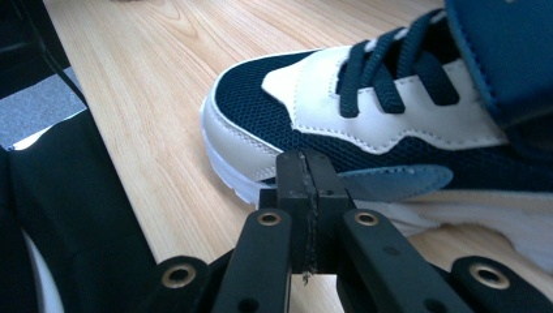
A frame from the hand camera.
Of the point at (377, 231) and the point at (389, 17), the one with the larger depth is the point at (389, 17).
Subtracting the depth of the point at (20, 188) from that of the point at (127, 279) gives -2.0 inches.
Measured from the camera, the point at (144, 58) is 9.1 inches away.
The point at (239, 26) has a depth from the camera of 9.5 inches.
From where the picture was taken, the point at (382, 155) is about 4.1 inches away.
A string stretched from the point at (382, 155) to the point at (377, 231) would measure 1.8 inches.
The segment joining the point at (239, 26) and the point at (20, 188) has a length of 9.5 inches.
